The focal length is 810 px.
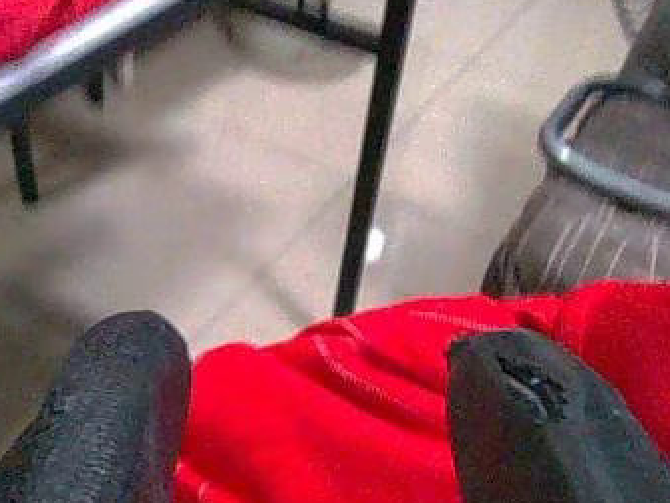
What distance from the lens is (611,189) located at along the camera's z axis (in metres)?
0.83

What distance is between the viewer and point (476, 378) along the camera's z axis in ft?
0.29

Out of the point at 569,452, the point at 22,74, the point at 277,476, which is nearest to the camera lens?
the point at 569,452

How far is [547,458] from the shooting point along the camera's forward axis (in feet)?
0.23

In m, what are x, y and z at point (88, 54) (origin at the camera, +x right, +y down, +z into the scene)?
(-0.101, -0.080, 0.324)

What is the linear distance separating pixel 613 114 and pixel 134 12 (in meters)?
0.73

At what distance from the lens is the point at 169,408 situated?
81mm

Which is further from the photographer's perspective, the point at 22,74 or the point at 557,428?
the point at 22,74

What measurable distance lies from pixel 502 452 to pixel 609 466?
0.01 meters

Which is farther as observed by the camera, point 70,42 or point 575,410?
point 70,42

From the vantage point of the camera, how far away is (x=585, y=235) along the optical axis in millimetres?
787

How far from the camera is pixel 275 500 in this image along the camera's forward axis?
21.7 centimetres

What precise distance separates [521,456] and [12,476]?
4.6 centimetres

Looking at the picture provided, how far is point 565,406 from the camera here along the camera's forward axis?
7.5 cm

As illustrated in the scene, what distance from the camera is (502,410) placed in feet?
0.27

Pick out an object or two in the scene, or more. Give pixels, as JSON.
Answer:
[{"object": "shirt", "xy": [346, 474]}]

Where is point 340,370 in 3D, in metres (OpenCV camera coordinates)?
(0.001, 0.035, 0.232)
